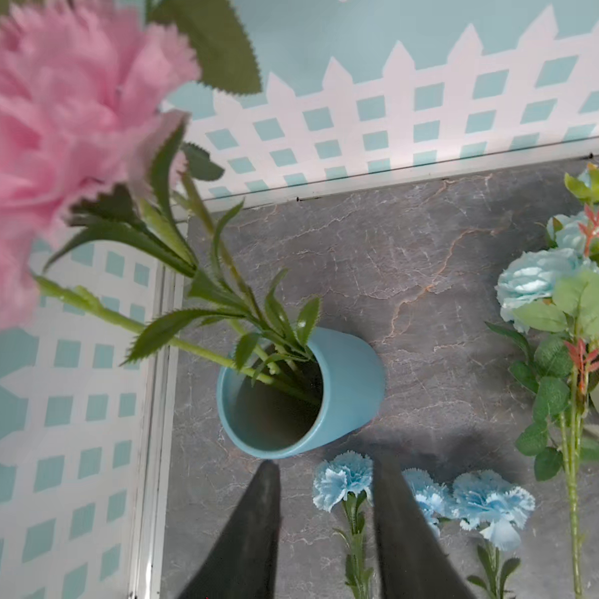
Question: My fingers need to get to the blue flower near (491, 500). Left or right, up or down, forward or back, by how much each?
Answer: right 5.7 in; down 7.8 in; forward 4.8 in

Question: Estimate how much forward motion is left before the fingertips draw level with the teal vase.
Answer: approx. 3.4 in

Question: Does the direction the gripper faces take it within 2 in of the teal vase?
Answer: no

